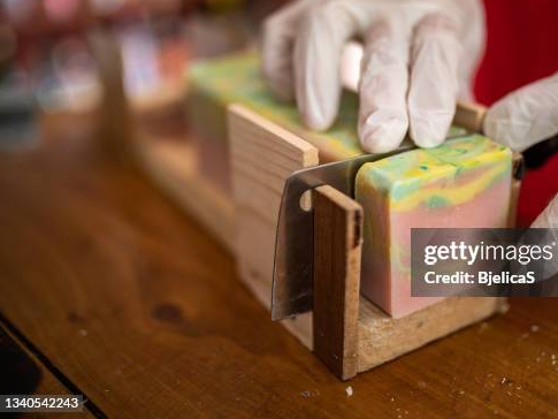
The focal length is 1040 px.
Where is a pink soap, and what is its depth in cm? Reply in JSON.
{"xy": [427, 204], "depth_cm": 49.2}
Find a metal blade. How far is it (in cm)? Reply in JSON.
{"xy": [302, 231], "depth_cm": 50.4}
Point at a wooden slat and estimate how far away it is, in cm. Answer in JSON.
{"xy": [262, 197], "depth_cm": 55.2}
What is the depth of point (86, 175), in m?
0.731
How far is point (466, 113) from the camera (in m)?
0.553
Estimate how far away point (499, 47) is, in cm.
68.3
